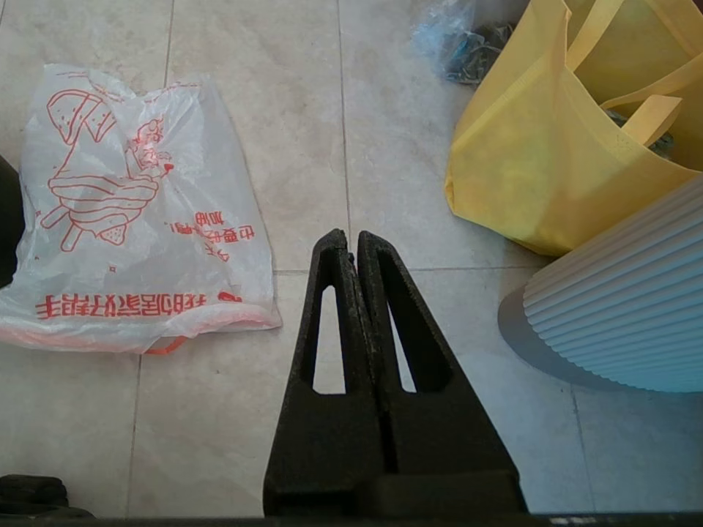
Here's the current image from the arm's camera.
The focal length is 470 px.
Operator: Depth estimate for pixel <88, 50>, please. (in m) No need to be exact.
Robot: 0.79 metres.
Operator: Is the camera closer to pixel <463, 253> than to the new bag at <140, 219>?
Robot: No.
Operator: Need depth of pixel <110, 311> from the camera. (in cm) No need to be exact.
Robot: 56 centimetres.
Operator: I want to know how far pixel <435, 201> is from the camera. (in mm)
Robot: 764 millimetres.
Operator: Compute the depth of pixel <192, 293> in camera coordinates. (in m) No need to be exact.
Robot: 0.63 metres.
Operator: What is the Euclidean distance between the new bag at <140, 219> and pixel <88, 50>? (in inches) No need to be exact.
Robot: 16 inches.
